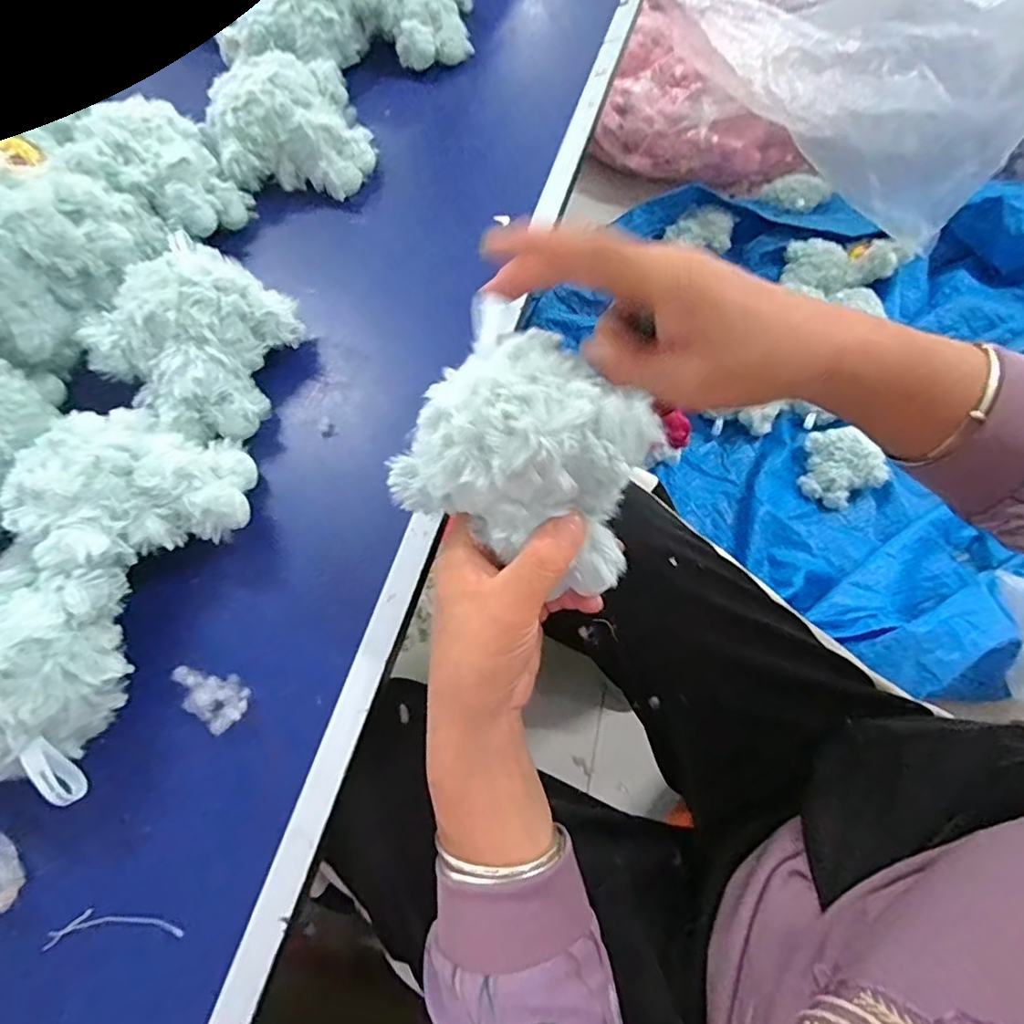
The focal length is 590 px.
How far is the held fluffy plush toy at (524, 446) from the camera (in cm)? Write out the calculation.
Endpoints: (392, 457), (621, 577)
Physical span: about 12.6 cm
Apparent span = sqrt((621 - 392)^2 + (577 - 457)^2) = 259 px
Distance from the camera = focal length * physical span / apparent span = 590 * 12.6 / 259 = 28.7 cm
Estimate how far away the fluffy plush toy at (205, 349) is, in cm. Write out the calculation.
Endpoints: (112, 297), (271, 409)
Physical span: about 13.2 cm
Apparent span = sqrt((271 - 112)^2 + (409 - 297)^2) = 194 px
Distance from the camera = focal length * physical span / apparent span = 590 * 13.2 / 194 = 40.1 cm
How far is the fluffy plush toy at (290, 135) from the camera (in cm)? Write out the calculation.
Endpoints: (204, 133), (372, 135)
Physical span: about 13.8 cm
Apparent span = sqrt((372 - 204)^2 + (135 - 133)^2) = 168 px
Distance from the camera = focal length * physical span / apparent span = 590 * 13.8 / 168 = 48.5 cm
